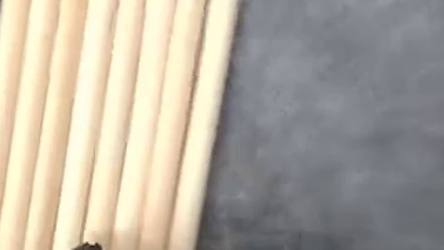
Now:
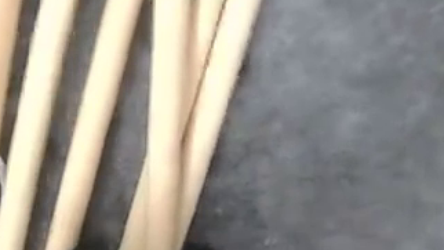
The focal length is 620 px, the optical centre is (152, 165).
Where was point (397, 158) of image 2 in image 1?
[398, 212]
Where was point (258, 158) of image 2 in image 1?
[272, 214]
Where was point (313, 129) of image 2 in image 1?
[320, 187]
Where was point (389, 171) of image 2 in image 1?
[392, 225]
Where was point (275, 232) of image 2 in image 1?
out of view
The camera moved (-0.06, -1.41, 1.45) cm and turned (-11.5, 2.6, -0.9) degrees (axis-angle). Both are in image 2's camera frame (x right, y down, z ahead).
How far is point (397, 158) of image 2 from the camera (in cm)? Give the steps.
Match in image 1: (398, 212)
Lens distortion: small
Without the rotation = (398, 212) rotated by (11.5, -2.6, 0.9) degrees = (367, 91)
Disparity in y = 91 - 158 = -67 px
Pixels from centre = 91 - 165 = -74 px
Depth = (focal length · move down - pixels from centre · move ahead) / disparity = (620 · (-1.41) - (-74) · 1.45) / (-67) = (-874.2 - (-107.3)) / (-67) = -766.9 / (-67) = 11.4 cm
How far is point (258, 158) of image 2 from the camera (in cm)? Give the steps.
Match in image 1: (272, 214)
Lens distortion: small
Without the rotation = (272, 214) rotated by (11.5, -2.6, 0.9) degrees = (244, 91)
Disparity in y = 91 - 158 = -67 px
Pixels from centre = 91 - 165 = -74 px
Depth = (focal length · move down - pixels from centre · move ahead) / disparity = (620 · (-1.41) - (-74) · 1.45) / (-67) = (-874.2 - (-107.3)) / (-67) = -766.9 / (-67) = 11.4 cm
